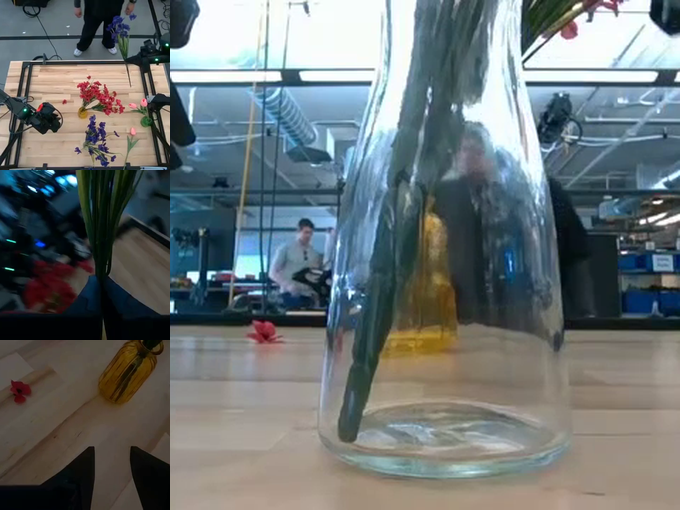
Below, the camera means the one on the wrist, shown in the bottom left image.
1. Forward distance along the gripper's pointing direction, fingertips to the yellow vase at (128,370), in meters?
0.130m.
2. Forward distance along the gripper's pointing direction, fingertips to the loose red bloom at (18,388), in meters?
0.134m.
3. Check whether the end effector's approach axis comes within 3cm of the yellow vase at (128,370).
No.
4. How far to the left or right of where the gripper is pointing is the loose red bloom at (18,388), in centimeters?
Left 13.0cm.
